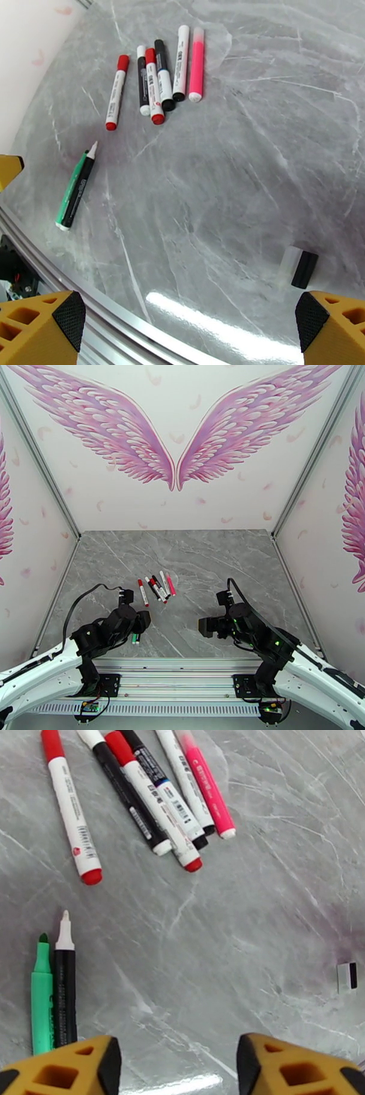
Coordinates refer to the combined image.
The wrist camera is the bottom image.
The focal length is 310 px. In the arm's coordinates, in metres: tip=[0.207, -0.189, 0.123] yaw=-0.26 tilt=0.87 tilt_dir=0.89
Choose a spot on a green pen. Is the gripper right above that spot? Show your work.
Green pen: pixel (42, 1000)
Going straight down, the gripper lands at: (107, 1013)
Offset right in the picture ≈ -0.046 m
Offset up in the picture ≈ 0.007 m
Picture right, in the arm's axes = (cos(yaw), sin(yaw)) = (cos(-0.26), sin(-0.26)) = (0.966, -0.257)
Picture up, in the arm's axes = (-sin(yaw), cos(yaw)) = (0.257, 0.966)
Move = offset right × picture right + offset up × picture up = -0.046 × (0.966, -0.257) + 0.007 × (0.257, 0.966) = (-0.043, 0.019) m
Goal = tip + move = (0.207, -0.189) + (-0.043, 0.019) = (0.164, -0.170) m
Length of the move = √((-0.043)² + 0.019²) = 0.047 m
Lined up (within 0.02 m)? 0.047 ≥ 0.02, so no
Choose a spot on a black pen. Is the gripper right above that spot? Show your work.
Black pen: pixel (65, 982)
Going straight down, the gripper lands at: (107, 1013)
Offset right in the picture ≈ -0.032 m
Offset up in the picture ≈ 0.020 m
Picture right, in the arm's axes = (cos(yaw), sin(yaw)) = (cos(-0.26), sin(-0.26)) = (0.966, -0.257)
Picture up, in the arm's axes = (-sin(yaw), cos(yaw)) = (0.257, 0.966)
Move = offset right × picture right + offset up × picture up = -0.032 × (0.966, -0.257) + 0.020 × (0.257, 0.966) = (-0.026, 0.028) m
Goal = tip + move = (0.207, -0.189) + (-0.026, 0.028) = (0.181, -0.161) m
Length of the move = √((-0.026)² + 0.028²) = 0.038 m
Lined up (within 0.02 m)? 0.038 ≥ 0.02, so no
